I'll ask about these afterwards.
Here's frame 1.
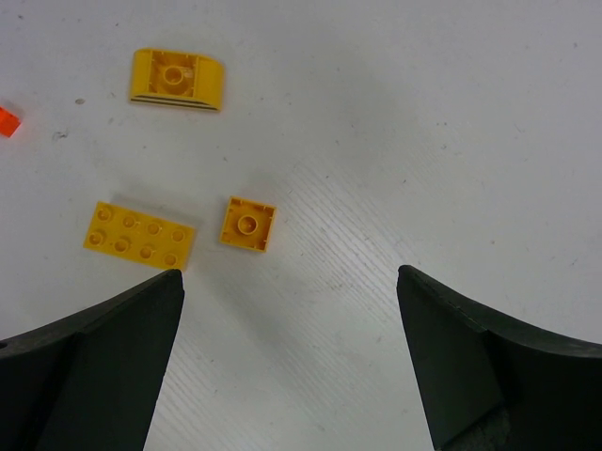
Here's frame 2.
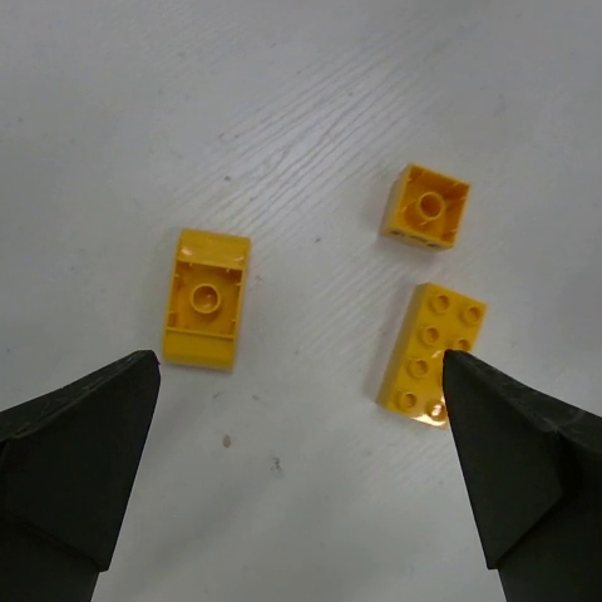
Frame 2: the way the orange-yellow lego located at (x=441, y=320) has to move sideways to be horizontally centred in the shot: left.
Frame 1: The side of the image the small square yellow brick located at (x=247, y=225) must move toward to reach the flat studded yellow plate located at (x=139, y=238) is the left.
